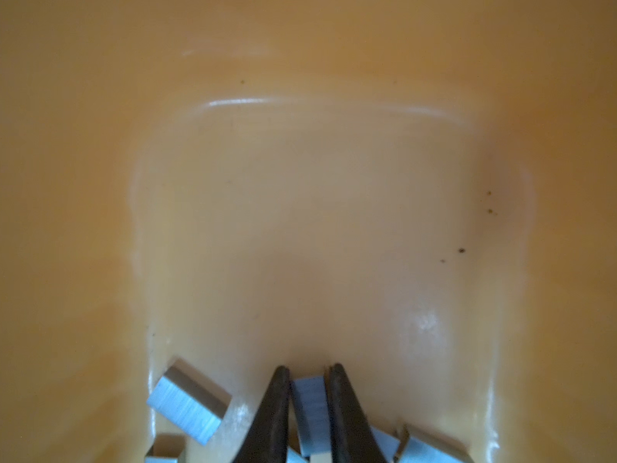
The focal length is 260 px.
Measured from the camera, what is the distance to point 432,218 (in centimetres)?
9.3

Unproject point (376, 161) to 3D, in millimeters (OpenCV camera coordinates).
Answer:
(24, -23, 92)

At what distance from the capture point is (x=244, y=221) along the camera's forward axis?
0.096 metres

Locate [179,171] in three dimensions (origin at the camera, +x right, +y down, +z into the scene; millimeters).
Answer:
(-48, -21, 96)

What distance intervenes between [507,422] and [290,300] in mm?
91

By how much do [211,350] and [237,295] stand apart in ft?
0.077

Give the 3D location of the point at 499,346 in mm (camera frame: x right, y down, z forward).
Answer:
(70, 40, 95)

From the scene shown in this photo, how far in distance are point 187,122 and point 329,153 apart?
5.3 cm

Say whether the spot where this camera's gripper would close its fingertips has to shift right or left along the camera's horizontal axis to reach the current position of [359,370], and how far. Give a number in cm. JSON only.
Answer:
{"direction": "right", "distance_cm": 2.0}

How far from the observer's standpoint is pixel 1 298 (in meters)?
0.063

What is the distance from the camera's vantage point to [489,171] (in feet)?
0.295

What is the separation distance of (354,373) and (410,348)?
0.023 m

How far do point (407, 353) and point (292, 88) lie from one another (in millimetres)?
99

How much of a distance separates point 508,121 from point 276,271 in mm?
94

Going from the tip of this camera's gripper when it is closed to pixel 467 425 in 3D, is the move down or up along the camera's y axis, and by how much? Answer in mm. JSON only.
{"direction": "down", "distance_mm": 18}

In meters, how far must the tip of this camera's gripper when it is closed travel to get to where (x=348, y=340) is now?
0.020

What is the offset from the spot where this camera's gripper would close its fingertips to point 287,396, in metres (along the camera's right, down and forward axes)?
(-0.006, 0.001, -0.009)

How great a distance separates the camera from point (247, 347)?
99mm

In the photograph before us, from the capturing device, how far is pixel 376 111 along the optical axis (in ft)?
0.296

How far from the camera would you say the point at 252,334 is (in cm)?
9.9

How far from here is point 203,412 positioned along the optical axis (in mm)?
96

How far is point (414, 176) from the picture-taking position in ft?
0.303
